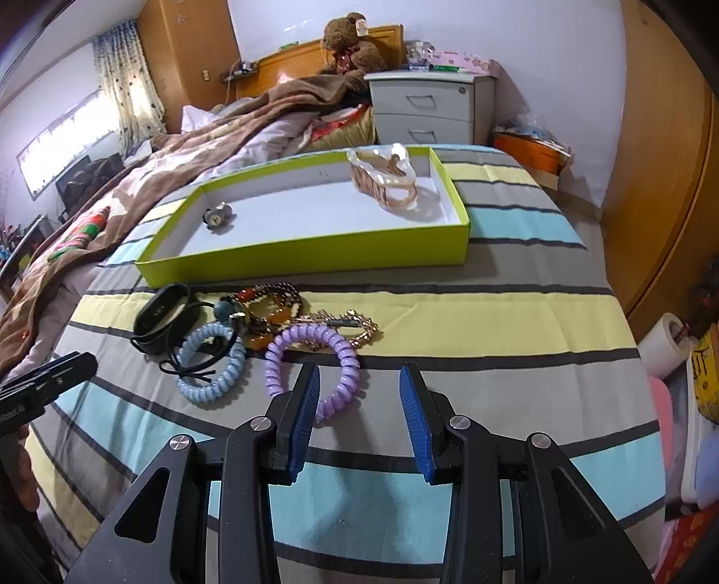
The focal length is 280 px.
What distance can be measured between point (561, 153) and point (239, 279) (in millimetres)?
1189

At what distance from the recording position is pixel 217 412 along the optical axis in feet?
0.432

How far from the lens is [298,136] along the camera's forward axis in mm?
791

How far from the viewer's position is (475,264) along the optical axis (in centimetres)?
17.6

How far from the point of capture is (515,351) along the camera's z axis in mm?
131

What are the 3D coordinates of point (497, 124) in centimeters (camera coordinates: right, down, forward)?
(63.6, -80.6, 94.5)

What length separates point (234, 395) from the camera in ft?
0.453

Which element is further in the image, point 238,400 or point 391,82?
point 391,82

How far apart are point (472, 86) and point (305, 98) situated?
0.600 meters

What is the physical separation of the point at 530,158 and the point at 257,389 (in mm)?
1194

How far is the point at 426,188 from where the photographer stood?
0.249 meters

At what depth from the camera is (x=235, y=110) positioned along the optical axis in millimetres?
1056

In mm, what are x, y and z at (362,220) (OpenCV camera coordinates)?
(4, -67, 222)

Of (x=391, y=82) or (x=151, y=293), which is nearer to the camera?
(x=151, y=293)

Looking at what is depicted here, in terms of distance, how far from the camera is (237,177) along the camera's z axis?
0.280m

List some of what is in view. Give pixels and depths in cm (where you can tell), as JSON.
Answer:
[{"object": "gold chain", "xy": [351, 321]}, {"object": "curtained window", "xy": [81, 130]}, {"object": "purple coil hair tie", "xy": [349, 372]}, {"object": "teddy bear", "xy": [348, 38]}, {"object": "lime-green tray", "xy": [305, 256], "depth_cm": 17.6}, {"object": "brown blanket", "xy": [215, 134], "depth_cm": 96.8}]

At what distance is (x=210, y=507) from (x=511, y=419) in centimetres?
15.6

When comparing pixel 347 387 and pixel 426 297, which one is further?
pixel 426 297
